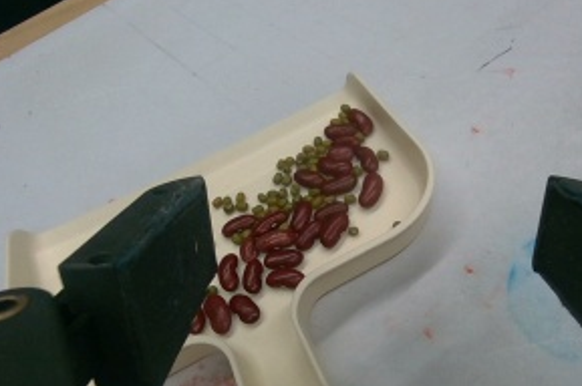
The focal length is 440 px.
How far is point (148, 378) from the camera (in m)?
0.074
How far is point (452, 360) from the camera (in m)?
0.147
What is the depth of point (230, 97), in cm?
24.6
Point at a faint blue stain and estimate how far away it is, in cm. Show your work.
Pixel: (540, 316)
Endpoints: (513, 259), (561, 359)
Apparent size = sqrt((561 - 513)^2 + (359 - 259)^2) = 111 px
Real size ≈ 3.8 cm
Depth = focal length * real size / apparent size = 440 * 3.8 / 111 = 15.1 cm
